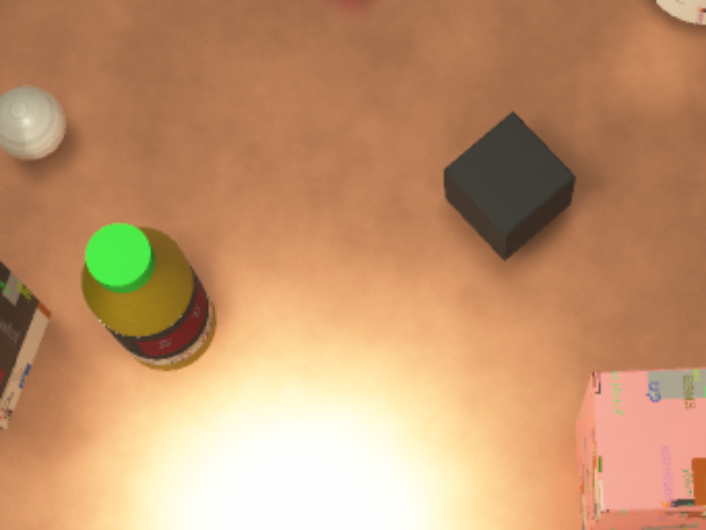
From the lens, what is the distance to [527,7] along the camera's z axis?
94.1 cm

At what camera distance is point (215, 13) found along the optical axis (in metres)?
0.952

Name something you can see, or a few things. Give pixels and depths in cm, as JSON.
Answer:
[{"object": "block", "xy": [508, 186], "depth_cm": 86.2}, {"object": "bottle", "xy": [147, 295], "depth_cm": 79.4}]

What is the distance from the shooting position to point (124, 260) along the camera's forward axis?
0.776 m

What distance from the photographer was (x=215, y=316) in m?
0.901

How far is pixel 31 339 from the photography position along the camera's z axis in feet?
2.922

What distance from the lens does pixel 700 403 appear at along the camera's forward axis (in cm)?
74.3

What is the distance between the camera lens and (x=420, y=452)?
87.6cm
